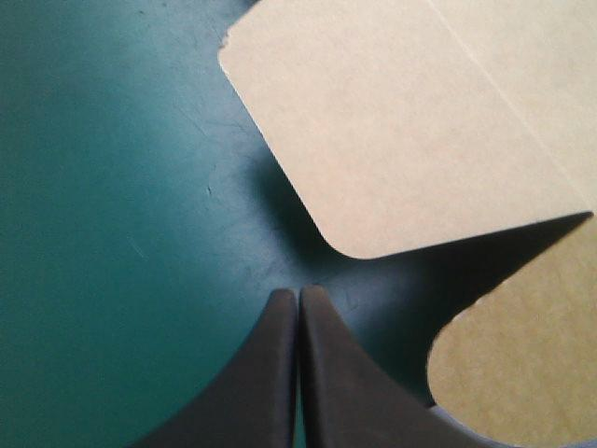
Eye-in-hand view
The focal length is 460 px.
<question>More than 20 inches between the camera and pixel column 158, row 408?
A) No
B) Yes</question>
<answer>A</answer>
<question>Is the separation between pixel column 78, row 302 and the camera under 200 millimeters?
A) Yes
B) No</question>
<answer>B</answer>
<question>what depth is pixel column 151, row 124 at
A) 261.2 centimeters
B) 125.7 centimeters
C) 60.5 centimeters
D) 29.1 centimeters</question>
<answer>D</answer>
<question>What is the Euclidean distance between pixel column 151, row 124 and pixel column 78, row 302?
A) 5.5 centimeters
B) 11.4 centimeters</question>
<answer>B</answer>
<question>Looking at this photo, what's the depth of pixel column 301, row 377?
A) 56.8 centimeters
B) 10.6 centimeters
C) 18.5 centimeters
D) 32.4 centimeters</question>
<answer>B</answer>
